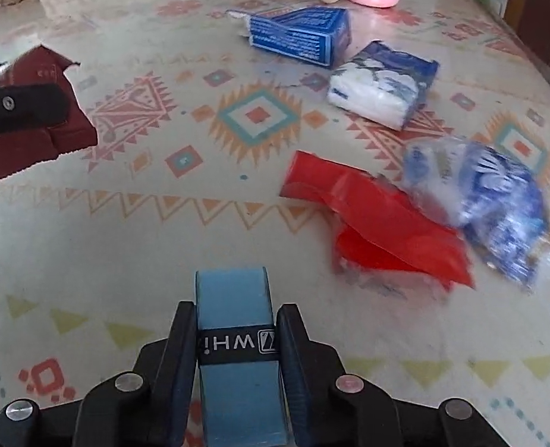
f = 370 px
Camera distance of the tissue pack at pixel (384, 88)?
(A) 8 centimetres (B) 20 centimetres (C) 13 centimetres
(B)

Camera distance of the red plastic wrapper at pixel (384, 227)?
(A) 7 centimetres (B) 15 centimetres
(B)

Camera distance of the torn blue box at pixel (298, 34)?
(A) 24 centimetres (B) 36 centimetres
(A)

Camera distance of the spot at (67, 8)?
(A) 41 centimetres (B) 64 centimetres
(A)

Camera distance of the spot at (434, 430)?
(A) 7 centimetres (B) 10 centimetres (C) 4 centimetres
(A)

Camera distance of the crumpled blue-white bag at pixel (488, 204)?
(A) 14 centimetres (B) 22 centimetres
(A)

